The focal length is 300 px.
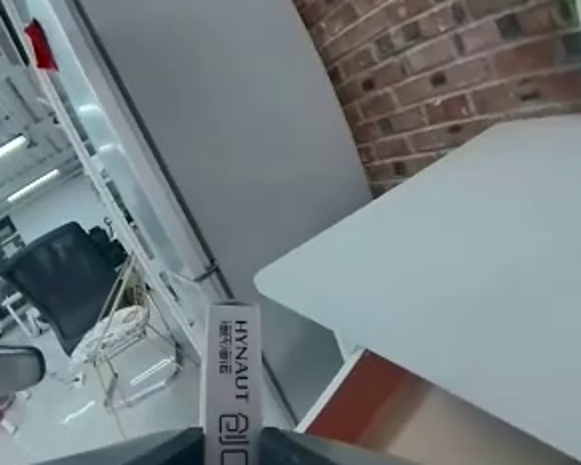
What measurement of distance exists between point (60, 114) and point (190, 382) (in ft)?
4.482

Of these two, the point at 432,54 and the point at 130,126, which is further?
the point at 432,54

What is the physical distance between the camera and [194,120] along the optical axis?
0.589 metres

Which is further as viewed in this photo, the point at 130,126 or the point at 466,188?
the point at 130,126

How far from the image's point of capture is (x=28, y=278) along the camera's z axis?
109.5 cm

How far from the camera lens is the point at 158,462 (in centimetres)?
6.4

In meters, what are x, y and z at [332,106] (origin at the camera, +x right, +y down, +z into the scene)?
(0.114, -0.329, 0.793)

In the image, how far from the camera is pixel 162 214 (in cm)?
55.4

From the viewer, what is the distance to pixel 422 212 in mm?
328

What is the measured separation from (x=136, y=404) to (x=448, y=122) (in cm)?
184.6

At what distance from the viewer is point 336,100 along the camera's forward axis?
0.802 meters

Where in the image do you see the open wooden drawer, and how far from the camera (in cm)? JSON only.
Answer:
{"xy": [398, 396], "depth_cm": 36.6}

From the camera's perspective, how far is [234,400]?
0.095m

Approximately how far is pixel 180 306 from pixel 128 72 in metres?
0.842

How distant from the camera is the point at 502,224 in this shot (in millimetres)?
250

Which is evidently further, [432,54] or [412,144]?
[412,144]

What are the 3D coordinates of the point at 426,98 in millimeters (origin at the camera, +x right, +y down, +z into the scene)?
(318, -314, 685)

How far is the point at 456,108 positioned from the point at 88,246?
149.2 cm
